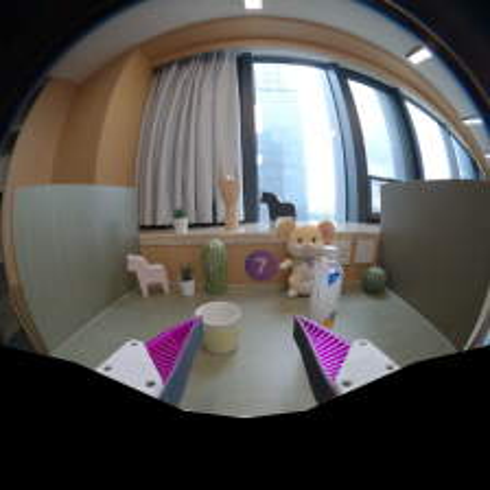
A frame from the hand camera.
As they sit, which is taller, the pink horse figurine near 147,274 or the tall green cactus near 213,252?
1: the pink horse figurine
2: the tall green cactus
2
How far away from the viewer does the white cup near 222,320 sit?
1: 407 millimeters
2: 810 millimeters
1
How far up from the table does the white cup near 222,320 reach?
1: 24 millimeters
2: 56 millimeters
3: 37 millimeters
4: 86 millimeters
4
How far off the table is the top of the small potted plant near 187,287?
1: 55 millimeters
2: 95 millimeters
2
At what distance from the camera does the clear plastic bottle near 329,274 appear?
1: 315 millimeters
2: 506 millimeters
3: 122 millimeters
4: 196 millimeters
1
